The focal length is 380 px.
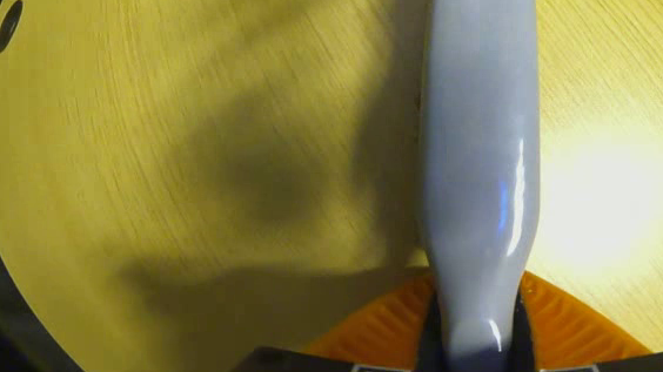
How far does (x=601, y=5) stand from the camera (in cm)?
10.6

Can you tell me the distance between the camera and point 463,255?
0.095 meters

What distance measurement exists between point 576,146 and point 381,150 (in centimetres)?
7.0

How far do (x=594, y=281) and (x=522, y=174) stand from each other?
2.75 inches

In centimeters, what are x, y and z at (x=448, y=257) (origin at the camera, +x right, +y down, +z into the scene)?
(3.0, 2.3, 9.7)

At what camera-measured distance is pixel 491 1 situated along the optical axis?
85 mm

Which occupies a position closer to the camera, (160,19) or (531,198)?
(531,198)

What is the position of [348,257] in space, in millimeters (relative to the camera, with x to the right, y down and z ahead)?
(4, 28, 129)

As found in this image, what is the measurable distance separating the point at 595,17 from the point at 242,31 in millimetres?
144

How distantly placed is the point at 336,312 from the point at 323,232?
0.110 feet

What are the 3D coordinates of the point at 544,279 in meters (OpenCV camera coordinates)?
(0.072, 0.043, 0.117)

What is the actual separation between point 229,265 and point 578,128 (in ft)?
0.465

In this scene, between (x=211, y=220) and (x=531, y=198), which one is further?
(x=211, y=220)

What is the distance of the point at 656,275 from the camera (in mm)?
107

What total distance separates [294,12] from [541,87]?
99mm

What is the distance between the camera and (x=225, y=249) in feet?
0.449

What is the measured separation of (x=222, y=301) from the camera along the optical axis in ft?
0.455

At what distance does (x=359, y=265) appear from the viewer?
5.06 inches

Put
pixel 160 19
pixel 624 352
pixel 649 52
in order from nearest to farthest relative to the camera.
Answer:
pixel 624 352, pixel 649 52, pixel 160 19

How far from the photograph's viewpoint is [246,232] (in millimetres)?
135

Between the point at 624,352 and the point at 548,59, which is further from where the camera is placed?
the point at 548,59

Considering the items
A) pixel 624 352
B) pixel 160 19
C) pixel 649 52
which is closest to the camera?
pixel 624 352

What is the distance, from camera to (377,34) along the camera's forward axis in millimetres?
124
